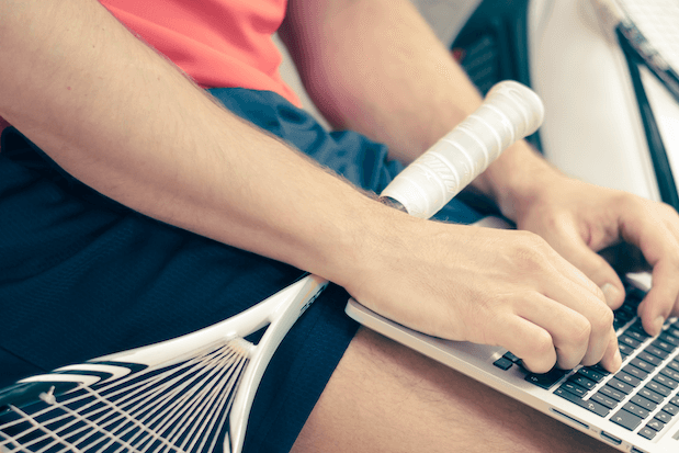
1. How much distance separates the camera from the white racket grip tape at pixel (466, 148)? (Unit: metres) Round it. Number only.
0.67
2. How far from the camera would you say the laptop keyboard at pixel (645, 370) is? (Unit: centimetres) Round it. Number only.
61
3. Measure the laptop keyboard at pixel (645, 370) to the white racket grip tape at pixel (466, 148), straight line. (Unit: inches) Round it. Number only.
8
